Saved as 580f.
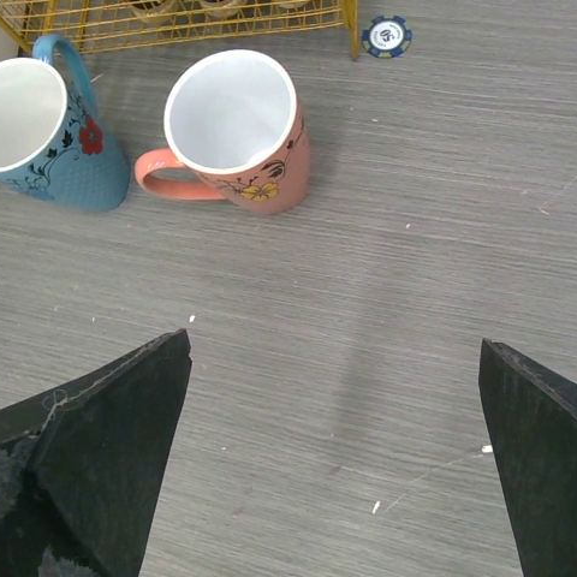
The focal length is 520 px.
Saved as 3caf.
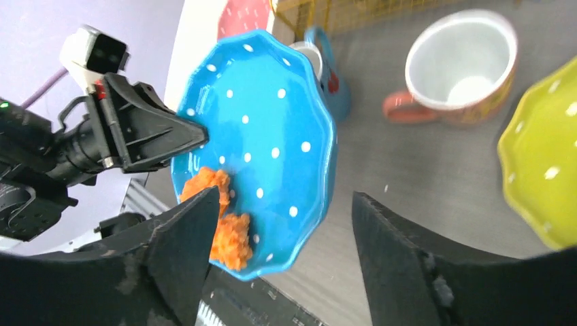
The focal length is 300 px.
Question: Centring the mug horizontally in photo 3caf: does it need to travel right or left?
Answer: left

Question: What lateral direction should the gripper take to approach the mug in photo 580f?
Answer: left

